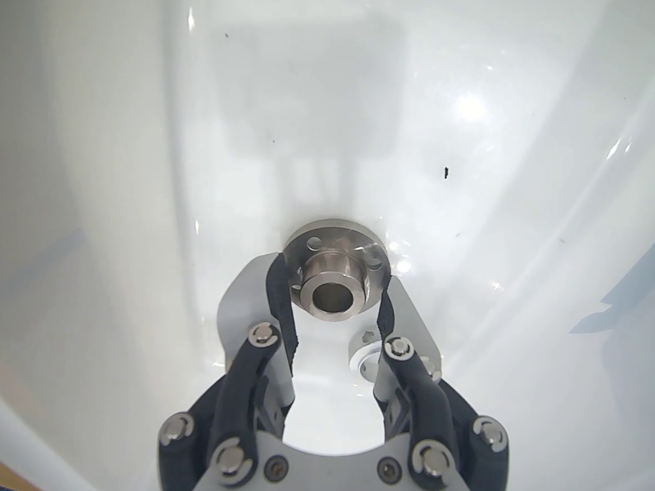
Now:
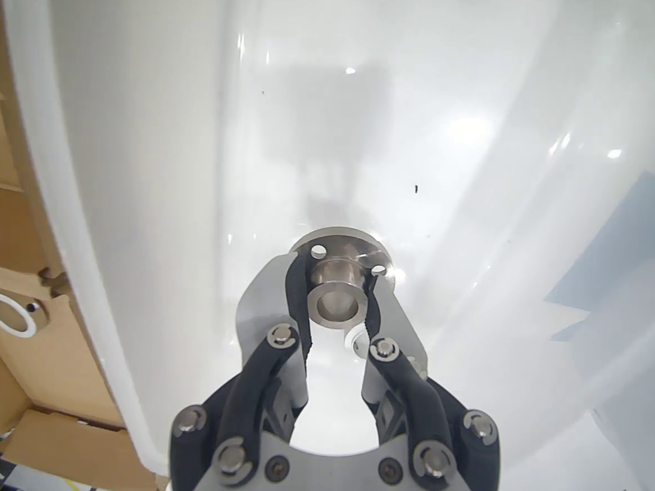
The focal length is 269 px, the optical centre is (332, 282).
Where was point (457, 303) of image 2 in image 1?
[491, 313]
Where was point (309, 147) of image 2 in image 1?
[289, 125]
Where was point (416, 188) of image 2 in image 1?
[443, 174]
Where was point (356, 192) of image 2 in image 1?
[358, 183]
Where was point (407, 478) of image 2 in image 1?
on the gripper
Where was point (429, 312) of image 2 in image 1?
[456, 325]
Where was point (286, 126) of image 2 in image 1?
[254, 97]
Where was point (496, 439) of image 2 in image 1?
on the gripper
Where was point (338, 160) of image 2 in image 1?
[331, 141]
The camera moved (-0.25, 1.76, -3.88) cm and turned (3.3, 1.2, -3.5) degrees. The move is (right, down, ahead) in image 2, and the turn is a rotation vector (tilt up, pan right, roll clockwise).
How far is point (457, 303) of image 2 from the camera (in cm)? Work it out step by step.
Same point in image 1: (491, 313)
Lens distortion: small
With the camera's turn undone = (491, 313) rotated by (-3.3, -1.2, 3.5) degrees = (482, 338)
Shift in y = 338 - 303 = 35 px
Pixels from centre = 338 - 282 = 56 px
Depth = (focal length · move down - pixels from centre · move ahead) / shift = (269 · 1.76 - 56 · (-3.88)) / 35 = (473.44 - (-217.28)) / 35 = 690.72 / 35 = 19.7 cm
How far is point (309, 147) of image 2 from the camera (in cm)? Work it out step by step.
Same point in image 1: (289, 125)
Lens distortion: small
With the camera's turn undone = (289, 125) rotated by (-3.3, -1.2, 3.5) degrees = (294, 142)
Shift in x = 294 - 309 = -15 px
Pixels from centre = 294 - 332 = -38 px
Depth = (focal length · move right - pixels from centre · move ahead) / shift = (269 · (-0.25) - (-38) · (-3.88)) / (-15) = (-67.25 - 147.44) / (-15) = -214.69 / (-15) = 14.3 cm
